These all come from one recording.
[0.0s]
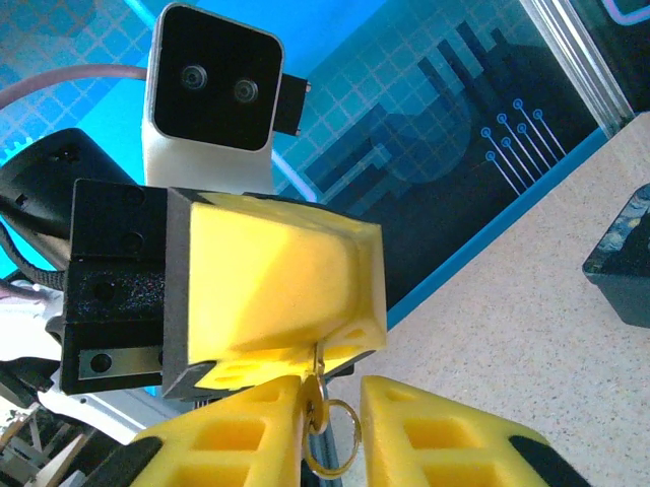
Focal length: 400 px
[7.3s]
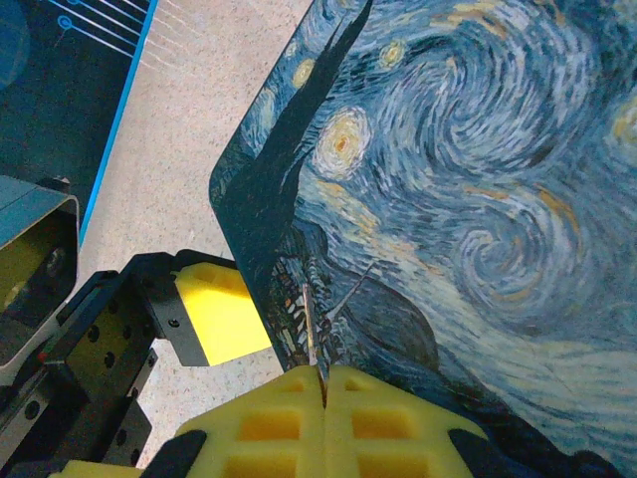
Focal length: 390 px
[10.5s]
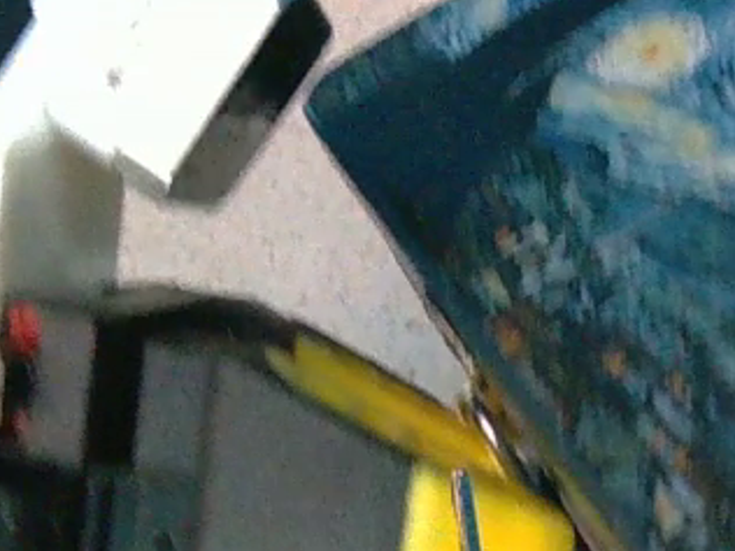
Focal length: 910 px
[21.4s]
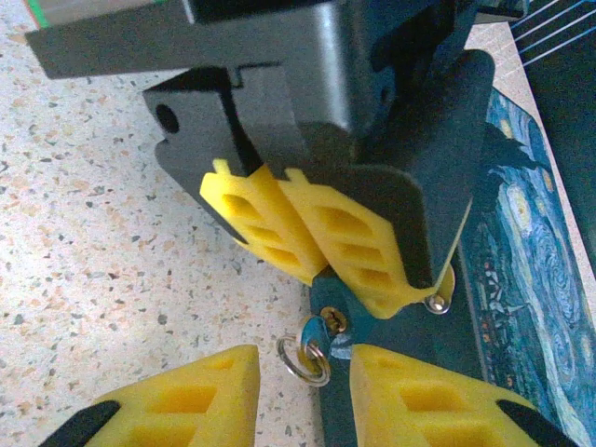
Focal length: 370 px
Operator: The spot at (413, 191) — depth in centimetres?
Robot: approx. 5.1 centimeters
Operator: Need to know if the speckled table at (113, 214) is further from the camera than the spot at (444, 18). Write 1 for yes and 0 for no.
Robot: 1
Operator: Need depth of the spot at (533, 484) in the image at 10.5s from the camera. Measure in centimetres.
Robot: approx. 16.4 centimeters
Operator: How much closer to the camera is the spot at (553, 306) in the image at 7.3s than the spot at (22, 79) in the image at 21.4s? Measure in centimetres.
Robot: 5.1 centimeters
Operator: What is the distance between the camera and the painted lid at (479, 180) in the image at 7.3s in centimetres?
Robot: approx. 8.6 centimeters
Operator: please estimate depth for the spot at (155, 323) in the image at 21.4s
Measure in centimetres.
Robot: approx. 12.9 centimeters
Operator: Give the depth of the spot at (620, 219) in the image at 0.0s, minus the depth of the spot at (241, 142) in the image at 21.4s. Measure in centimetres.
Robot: 32.5 centimeters
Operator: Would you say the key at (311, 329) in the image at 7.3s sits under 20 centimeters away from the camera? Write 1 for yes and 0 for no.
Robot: 1
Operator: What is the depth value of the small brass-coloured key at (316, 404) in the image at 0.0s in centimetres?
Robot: approx. 8.5 centimeters
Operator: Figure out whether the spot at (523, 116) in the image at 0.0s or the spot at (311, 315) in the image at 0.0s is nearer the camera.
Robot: the spot at (311, 315) in the image at 0.0s
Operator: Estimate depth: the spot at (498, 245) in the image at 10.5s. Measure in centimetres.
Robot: approx. 17.6 centimeters
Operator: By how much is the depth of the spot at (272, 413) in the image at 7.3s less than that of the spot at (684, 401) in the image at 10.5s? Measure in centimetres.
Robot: 6.7 centimeters
